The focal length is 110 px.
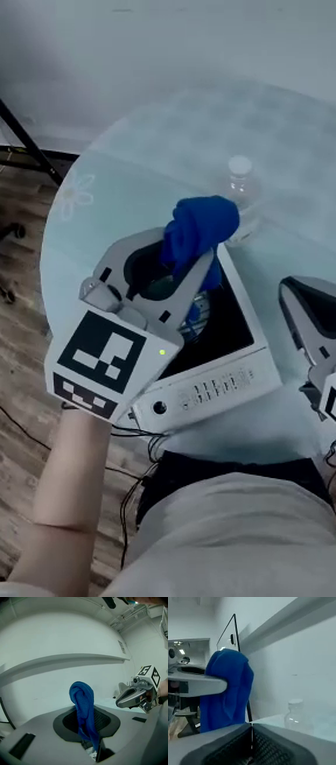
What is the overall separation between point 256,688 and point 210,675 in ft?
4.63

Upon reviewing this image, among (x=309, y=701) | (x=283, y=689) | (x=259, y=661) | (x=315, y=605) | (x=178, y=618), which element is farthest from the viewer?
(x=178, y=618)

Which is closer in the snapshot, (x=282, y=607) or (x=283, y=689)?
(x=282, y=607)

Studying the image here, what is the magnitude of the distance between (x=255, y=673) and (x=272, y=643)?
54.7cm

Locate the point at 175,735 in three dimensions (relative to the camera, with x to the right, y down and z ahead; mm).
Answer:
(-1461, 1085, 1929)

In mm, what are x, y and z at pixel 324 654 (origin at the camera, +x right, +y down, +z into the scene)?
(471, -165, 653)

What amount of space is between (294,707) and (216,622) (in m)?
2.93

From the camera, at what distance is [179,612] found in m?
2.37

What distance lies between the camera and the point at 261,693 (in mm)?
1491

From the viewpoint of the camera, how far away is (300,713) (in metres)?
0.27

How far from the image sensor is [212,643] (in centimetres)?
275.6

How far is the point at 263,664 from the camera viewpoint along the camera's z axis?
4.336ft

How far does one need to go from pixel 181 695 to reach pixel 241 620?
1421 millimetres

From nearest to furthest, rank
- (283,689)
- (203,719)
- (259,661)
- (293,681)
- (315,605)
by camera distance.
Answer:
1. (203,719)
2. (315,605)
3. (293,681)
4. (283,689)
5. (259,661)

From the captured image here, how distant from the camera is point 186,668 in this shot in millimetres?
205

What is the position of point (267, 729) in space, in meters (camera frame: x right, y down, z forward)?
(0.014, 0.045, 0.101)

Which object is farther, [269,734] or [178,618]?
[178,618]

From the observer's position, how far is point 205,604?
2634mm

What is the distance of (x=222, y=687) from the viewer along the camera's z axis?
181 mm

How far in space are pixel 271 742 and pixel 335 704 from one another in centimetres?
77.1

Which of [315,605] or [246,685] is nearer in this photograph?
[246,685]

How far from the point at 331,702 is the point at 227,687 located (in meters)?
0.75

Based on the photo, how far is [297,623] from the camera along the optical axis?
0.78m
